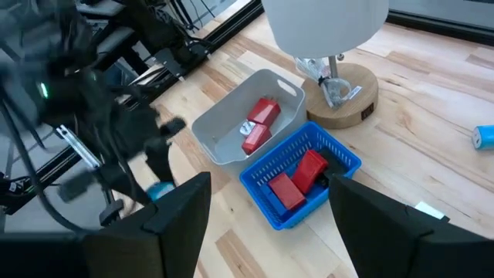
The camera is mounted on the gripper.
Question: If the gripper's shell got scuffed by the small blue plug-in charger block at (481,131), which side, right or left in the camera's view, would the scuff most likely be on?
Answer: right

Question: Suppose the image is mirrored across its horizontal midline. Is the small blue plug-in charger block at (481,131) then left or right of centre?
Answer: right

